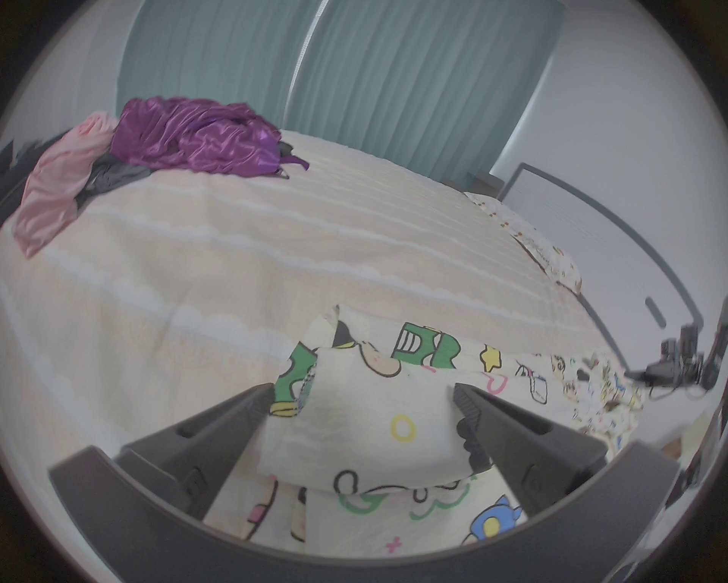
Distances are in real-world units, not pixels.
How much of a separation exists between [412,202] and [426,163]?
1.225m

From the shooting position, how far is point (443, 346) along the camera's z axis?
0.393 feet

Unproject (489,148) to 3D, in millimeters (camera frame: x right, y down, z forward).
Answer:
(1040, -1176, 1211)

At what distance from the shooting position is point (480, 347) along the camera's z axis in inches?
5.27

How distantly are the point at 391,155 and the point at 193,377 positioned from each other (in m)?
1.591

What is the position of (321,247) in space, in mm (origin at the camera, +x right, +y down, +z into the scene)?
(-39, -41, 177)

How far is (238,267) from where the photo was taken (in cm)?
12.6

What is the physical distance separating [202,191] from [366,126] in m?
1.368

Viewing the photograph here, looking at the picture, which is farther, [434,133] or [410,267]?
[434,133]

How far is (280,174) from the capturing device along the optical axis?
280 mm

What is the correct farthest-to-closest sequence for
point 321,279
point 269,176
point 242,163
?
point 269,176 > point 242,163 > point 321,279

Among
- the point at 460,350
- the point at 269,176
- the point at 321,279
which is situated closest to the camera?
the point at 460,350

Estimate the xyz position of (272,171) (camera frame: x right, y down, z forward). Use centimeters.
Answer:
(-14.1, -18.6, 25.8)

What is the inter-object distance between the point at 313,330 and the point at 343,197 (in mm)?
249

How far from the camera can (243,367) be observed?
8.4 centimetres

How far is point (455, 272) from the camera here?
239 millimetres

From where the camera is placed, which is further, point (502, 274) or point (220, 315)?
point (502, 274)

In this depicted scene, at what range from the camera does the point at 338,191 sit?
0.303m

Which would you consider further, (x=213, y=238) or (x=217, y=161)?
(x=217, y=161)

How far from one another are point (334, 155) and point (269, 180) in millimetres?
439

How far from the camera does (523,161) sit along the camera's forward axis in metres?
1.013

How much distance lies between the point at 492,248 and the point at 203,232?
547mm

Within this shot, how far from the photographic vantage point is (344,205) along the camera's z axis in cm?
26.8
